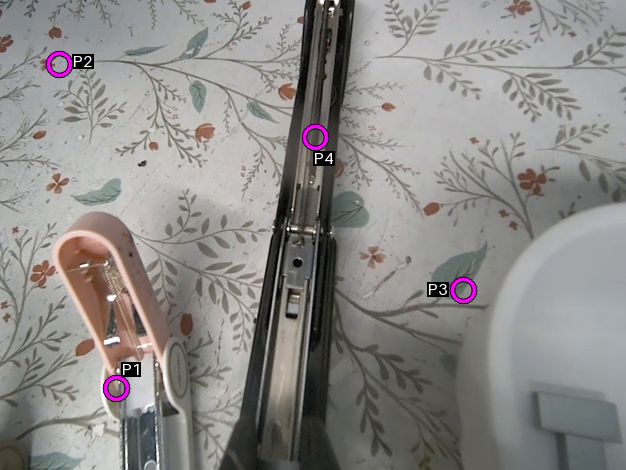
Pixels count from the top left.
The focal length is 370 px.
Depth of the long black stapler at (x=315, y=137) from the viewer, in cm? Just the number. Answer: 17.3
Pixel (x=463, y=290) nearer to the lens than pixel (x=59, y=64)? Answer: Yes.
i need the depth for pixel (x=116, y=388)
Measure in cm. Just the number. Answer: 14.6
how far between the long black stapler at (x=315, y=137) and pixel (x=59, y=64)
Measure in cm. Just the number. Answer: 19.0
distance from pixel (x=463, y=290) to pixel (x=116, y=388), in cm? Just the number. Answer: 15.5
